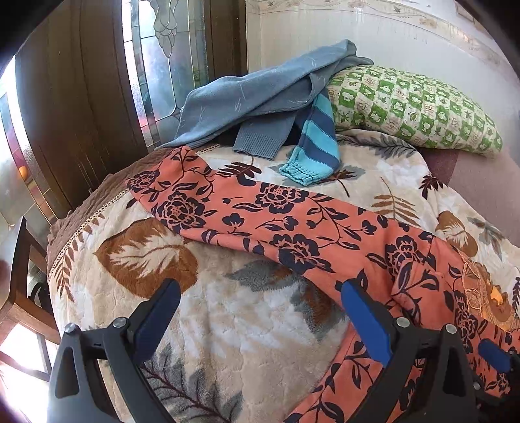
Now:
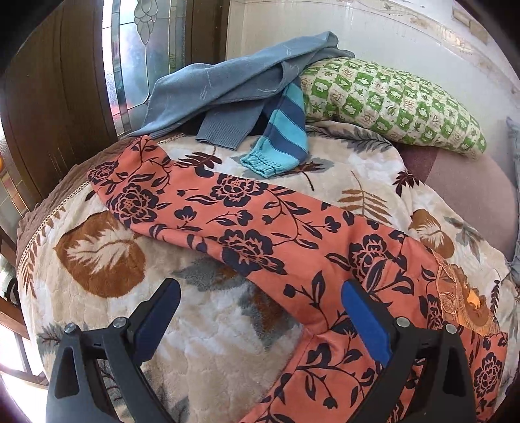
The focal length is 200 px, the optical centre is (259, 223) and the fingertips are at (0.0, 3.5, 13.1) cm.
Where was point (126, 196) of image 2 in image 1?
[173, 204]
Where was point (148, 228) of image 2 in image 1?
[199, 234]
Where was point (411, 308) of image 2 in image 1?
[437, 303]
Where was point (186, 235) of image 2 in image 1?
[241, 239]
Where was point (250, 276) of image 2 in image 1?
[305, 273]
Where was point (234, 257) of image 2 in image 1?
[289, 257]
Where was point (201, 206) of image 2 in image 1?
[247, 213]
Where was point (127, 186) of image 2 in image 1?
[172, 194]
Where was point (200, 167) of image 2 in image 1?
[241, 176]
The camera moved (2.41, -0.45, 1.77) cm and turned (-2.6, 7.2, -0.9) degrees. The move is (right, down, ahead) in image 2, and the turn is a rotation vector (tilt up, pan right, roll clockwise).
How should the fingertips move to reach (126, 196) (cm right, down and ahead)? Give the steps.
In image 1: (173, 204)
Lens distortion: too large to triangulate
Depth ≈ 20.7 cm
Right of the camera ≈ -16.5 cm
Down from the camera ≈ -3.4 cm
From the fingertips = (right, down, depth) - fingertips = (-16.5, -3.4, 20.7) - (0.0, 3.5, 13.1) = (-16.5, -6.9, 7.6) cm
Between the fingers? no
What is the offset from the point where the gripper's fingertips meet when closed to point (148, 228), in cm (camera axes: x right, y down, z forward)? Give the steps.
In image 1: (199, 234)
Lens distortion: too large to triangulate
Depth ≈ 18.1 cm
Right of the camera ≈ -11.3 cm
Down from the camera ≈ 0.5 cm
From the fingertips = (right, down, depth) - fingertips = (-11.3, 0.5, 18.1) - (0.0, 3.5, 13.1) = (-11.3, -3.0, 5.0) cm
Between the fingers? no
